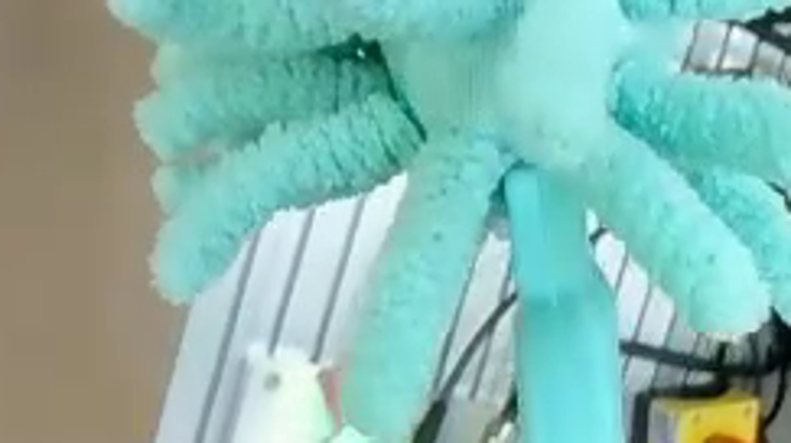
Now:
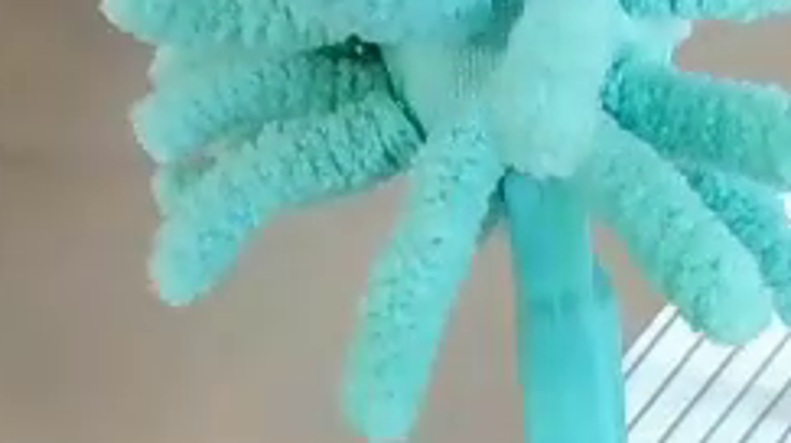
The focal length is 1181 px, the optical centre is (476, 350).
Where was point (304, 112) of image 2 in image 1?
moved
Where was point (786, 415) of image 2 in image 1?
hidden
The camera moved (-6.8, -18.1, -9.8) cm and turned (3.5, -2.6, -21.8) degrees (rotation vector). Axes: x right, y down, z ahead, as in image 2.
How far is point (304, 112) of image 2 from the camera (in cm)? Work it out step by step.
In image 1: it moved, so can't triangulate
Estimated depth ≈ 13.5 cm
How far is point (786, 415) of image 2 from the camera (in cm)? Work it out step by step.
In image 1: hidden, so can't triangulate
Estimated depth ≈ 86.9 cm
